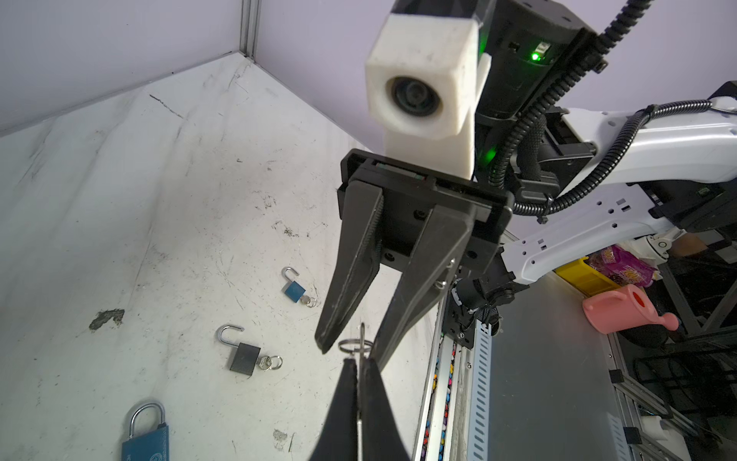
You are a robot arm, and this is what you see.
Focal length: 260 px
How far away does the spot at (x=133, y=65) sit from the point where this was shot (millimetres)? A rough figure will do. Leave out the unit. 481
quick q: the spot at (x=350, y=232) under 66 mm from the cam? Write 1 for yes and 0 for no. 0
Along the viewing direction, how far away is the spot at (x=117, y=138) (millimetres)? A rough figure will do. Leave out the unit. 422
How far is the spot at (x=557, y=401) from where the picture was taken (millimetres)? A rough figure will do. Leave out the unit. 539
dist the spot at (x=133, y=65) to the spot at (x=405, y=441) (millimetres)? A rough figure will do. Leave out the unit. 763
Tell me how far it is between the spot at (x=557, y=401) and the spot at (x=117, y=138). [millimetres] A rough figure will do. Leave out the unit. 943
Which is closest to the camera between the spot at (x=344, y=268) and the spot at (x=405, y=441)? spot at (x=344, y=268)
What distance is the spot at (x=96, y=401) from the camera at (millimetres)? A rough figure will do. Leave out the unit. 272
